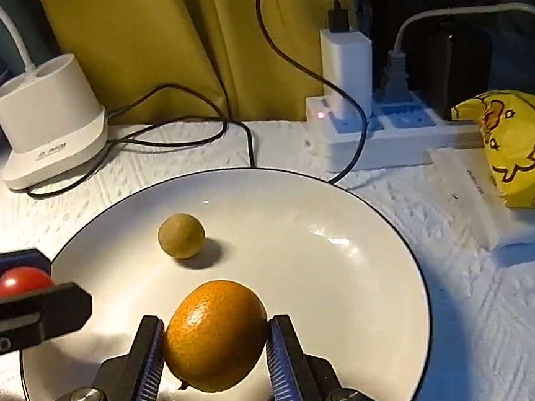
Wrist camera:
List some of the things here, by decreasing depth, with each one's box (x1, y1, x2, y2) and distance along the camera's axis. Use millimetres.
1. white lamp base: [3, 110, 108, 190]; 290 mm
2. white power strip: [306, 94, 481, 172]; 229 mm
3. white USB charger: [320, 29, 373, 133]; 218 mm
4. small yellow-green fruit: [157, 213, 206, 259]; 193 mm

